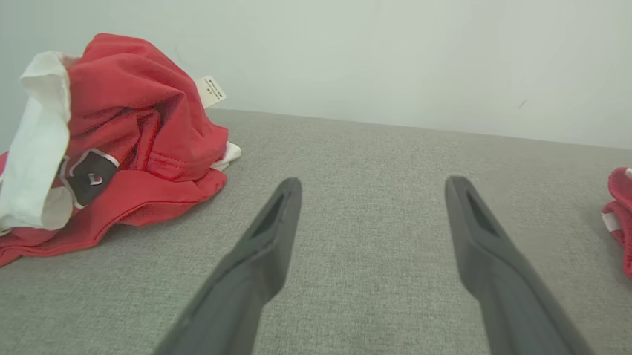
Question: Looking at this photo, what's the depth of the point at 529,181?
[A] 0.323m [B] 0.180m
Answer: A

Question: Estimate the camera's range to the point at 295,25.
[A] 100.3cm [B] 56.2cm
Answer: B

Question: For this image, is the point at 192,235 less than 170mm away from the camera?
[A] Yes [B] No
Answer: B

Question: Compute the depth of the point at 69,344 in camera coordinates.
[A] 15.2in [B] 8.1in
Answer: B

